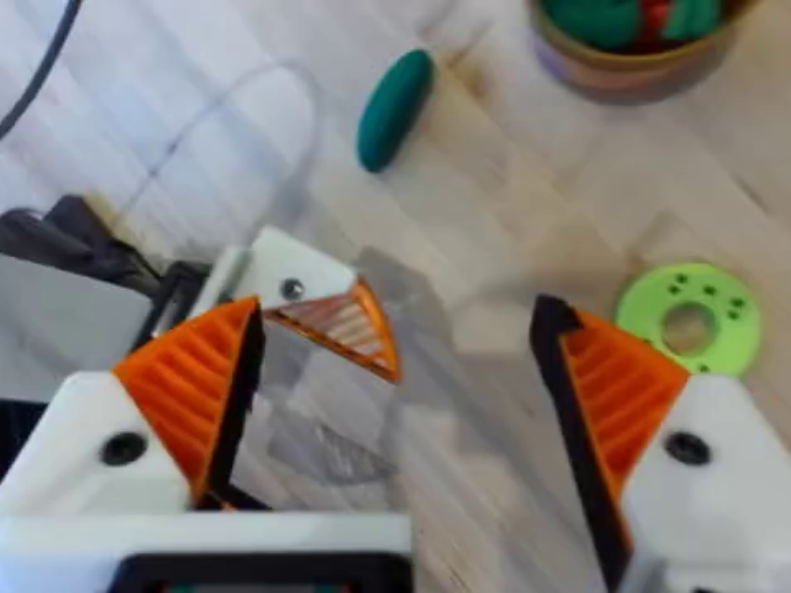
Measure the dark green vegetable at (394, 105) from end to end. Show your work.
True span: about 9.0 cm
Edge pixels: (364, 166), (422, 50)
Apparent span = sqrt((422 - 364)^2 + (166 - 50)^2) = 130 px
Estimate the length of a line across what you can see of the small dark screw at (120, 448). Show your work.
True span: about 1.1 cm
Edge pixels: (102, 448), (145, 448)
Apparent span = 145 - 102 = 43 px
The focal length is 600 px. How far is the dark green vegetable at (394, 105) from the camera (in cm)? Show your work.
Distance = focal length * true span / apparent span = 600 * 9.0 / 130 = 41.5 cm
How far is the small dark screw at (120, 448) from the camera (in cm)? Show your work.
Distance = focal length * true span / apparent span = 600 * 1.1 / 43 = 15.3 cm
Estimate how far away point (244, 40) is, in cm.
47.6
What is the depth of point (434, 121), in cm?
44.8
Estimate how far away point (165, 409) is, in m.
0.174
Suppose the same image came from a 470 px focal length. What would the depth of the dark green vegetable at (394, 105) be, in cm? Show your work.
Distance = focal length * true span / apparent span = 470 * 9.0 / 130 = 32.5 cm
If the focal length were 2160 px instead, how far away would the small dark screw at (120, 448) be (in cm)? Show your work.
Distance = focal length * true span / apparent span = 2160 * 1.1 / 43 = 55.3 cm
